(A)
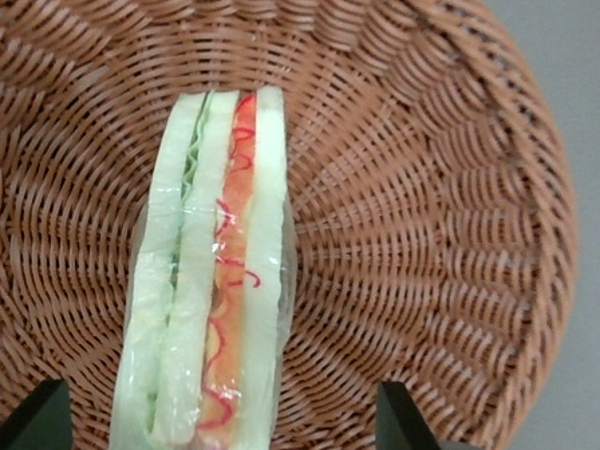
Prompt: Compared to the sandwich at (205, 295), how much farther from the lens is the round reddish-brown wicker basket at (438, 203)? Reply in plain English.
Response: Depth difference is 9.1 cm.

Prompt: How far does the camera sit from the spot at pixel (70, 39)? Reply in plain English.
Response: About 21.6 cm from the camera.

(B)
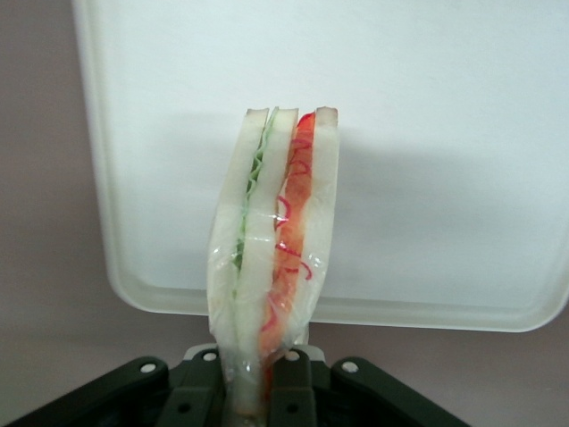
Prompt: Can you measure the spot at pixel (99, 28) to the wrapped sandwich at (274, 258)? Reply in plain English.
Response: 20.0 cm

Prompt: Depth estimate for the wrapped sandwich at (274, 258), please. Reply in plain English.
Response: I'd estimate 12.3 cm.

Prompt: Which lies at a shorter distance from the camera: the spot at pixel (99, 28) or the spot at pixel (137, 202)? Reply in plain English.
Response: The spot at pixel (99, 28) is nearer the lens.

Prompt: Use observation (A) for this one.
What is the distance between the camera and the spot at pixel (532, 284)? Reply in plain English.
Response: It's about 22.3 cm away.

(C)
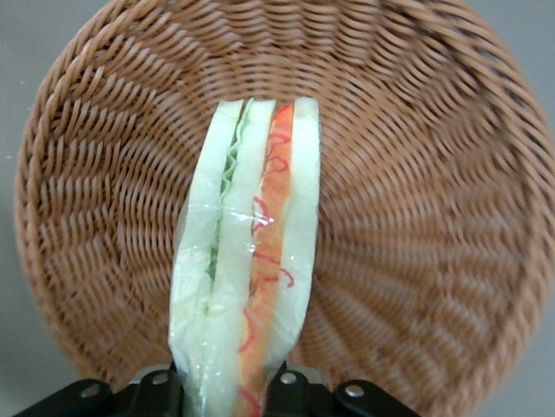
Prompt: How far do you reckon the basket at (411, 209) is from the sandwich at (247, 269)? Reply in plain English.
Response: It's about 13.7 cm.

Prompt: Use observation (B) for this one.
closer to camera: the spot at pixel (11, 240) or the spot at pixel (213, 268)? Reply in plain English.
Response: The spot at pixel (213, 268) is closer to the camera.

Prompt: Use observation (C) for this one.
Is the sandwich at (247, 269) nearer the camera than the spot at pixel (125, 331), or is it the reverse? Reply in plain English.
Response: The sandwich at (247, 269) is closer.

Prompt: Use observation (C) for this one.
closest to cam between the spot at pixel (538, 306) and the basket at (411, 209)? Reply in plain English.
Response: The spot at pixel (538, 306) sits closer.

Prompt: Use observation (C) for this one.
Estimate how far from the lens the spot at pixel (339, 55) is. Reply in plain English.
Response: Depth: 22.6 cm.

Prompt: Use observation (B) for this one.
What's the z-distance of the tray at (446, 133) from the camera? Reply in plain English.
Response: The depth is 24.4 cm.

